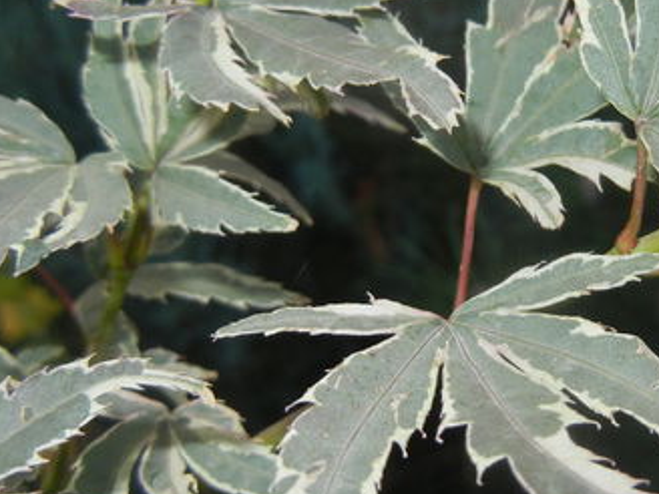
Estimate how far from the lens the reddish leaf stem at x=467, y=241 is. Answer in metres.
Answer:
The reddish leaf stem at x=467, y=241 sits about 0.205 metres away.
